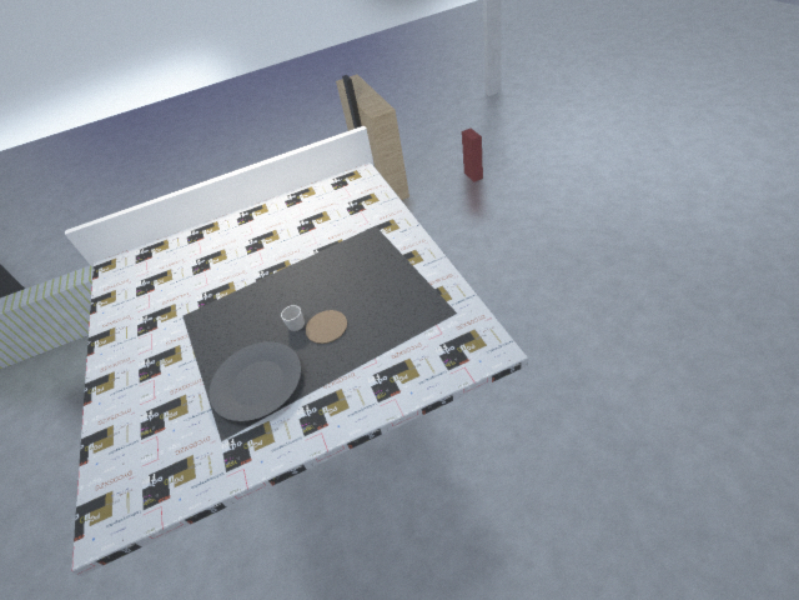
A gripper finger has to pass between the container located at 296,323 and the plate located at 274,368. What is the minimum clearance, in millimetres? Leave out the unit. 48
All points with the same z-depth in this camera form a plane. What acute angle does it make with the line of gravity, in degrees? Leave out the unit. 46
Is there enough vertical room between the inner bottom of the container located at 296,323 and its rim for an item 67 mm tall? no
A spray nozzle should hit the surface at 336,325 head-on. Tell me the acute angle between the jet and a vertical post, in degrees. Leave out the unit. 0
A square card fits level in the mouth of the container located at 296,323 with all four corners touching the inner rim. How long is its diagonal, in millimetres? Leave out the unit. 42
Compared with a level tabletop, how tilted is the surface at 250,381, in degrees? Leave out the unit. 0
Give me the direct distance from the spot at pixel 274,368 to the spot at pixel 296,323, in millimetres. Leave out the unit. 114
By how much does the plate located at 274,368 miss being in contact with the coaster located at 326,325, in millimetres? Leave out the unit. 49
